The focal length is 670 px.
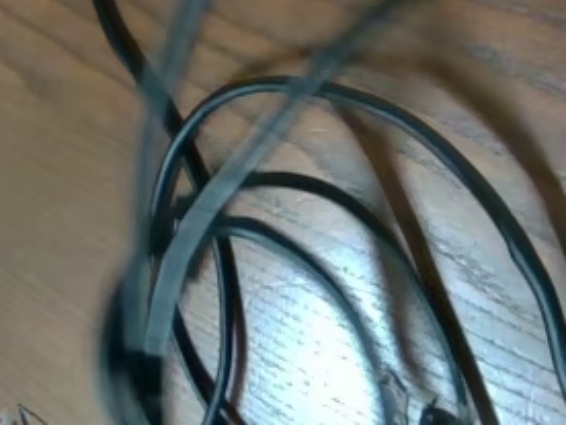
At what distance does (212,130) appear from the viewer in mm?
215

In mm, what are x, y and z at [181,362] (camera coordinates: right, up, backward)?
(-38, -55, -241)

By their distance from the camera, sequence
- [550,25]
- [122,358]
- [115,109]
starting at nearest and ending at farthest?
[550,25] < [115,109] < [122,358]

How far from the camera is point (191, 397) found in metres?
0.243

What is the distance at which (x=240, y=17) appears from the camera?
0.663 ft

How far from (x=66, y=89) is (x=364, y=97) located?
114mm

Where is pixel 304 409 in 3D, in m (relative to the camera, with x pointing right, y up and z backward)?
(0.006, -0.065, -0.220)

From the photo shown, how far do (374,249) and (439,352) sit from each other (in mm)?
34

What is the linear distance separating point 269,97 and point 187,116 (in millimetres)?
31

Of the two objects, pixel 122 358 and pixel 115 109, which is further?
pixel 122 358

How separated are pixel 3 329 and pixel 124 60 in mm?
143

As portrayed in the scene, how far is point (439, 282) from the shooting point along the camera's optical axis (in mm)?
191

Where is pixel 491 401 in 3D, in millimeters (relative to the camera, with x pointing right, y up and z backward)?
(57, -52, -191)

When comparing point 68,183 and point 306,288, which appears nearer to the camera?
point 306,288

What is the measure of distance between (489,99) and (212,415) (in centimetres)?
14.1

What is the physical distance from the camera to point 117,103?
9.08 inches

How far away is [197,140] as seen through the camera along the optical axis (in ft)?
0.715

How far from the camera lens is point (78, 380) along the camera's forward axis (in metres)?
0.270

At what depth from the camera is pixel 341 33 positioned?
18.9 cm

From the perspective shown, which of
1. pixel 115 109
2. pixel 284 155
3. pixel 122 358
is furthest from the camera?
pixel 122 358

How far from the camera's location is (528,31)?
0.553 ft

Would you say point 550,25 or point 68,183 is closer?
point 550,25

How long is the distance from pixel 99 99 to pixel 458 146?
12.5 centimetres
